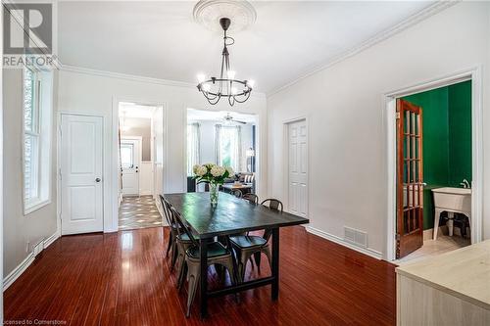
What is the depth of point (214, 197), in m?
2.960
